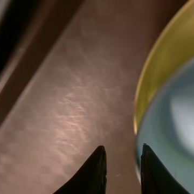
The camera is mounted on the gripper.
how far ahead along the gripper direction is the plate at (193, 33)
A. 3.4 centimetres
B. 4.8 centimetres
B
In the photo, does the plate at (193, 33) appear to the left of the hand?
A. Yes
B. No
B
